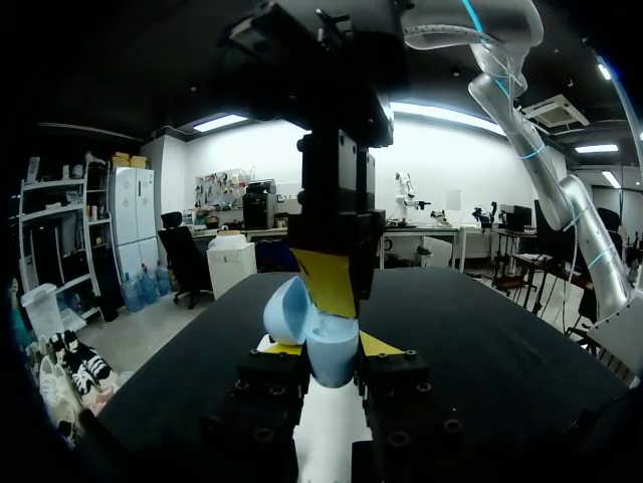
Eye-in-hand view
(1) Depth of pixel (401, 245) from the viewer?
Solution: Roughly 3.06m.
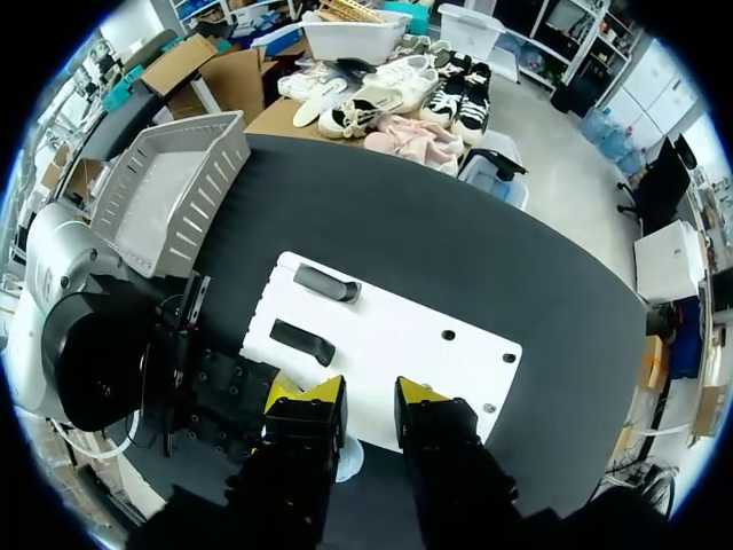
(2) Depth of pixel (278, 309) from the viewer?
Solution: Roughly 0.25m.
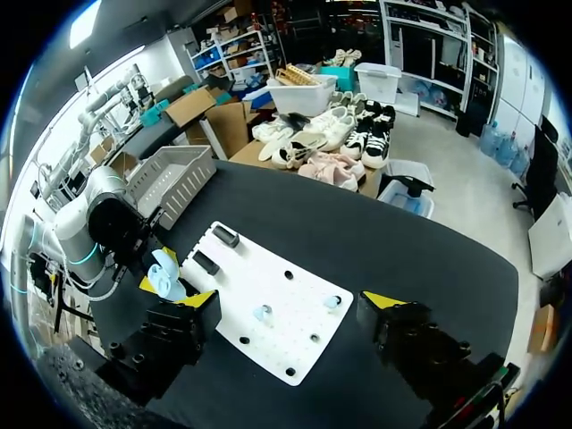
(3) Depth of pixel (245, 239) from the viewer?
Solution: Roughly 0.33m.
